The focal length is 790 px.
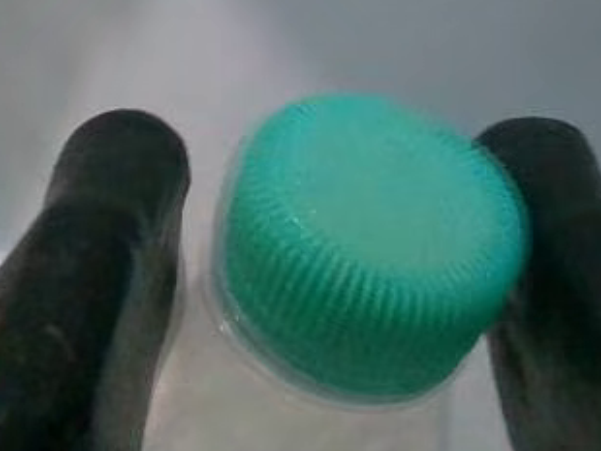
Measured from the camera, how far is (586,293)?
0.233 feet

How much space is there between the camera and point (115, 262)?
68 millimetres

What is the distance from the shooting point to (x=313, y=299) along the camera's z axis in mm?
75

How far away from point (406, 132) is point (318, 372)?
27mm

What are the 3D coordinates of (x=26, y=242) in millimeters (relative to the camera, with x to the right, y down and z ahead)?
(-25, 2, 71)

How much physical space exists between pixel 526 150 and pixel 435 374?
0.027m

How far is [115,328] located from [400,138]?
3.8 centimetres

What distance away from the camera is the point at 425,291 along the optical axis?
7.5 centimetres

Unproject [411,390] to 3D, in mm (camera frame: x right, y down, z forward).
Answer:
(11, 17, 84)

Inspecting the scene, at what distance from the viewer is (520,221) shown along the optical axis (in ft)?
0.264

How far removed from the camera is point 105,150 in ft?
0.272

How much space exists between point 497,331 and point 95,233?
4.6 centimetres

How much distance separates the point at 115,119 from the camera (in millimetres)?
88

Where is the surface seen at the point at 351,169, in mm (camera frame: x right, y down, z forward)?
(5, -6, 81)

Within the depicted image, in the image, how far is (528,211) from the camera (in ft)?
0.268

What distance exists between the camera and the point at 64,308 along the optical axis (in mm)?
62
